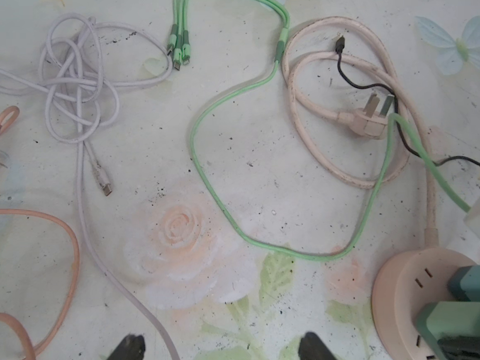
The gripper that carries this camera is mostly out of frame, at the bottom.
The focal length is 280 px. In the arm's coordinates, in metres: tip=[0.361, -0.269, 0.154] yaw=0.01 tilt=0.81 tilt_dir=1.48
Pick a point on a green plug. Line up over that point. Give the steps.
Green plug: at (454, 319)
Where the gripper would land: (201, 320)
Offset right in the image ≈ 0.169 m
Offset up in the image ≈ 0.001 m
Image right, in the arm's axes = (cos(yaw), sin(yaw)) = (cos(0.01), sin(0.01)) = (1.000, 0.010)
Image up, in the arm's axes = (-sin(yaw), cos(yaw)) = (-0.010, 1.000)
Move = offset right * image right + offset up * image up = 0.169 * (1.000, 0.010) + 0.001 * (-0.010, 1.000) = (0.169, 0.003) m
Target = tip + move = (0.361, -0.269) + (0.169, 0.003) = (0.530, -0.266) m
Length of the move = sqrt(0.169^2 + 0.003^2) = 0.169 m
Lined up before the move (within 0.02 m)? 0.169 >= 0.02, so no
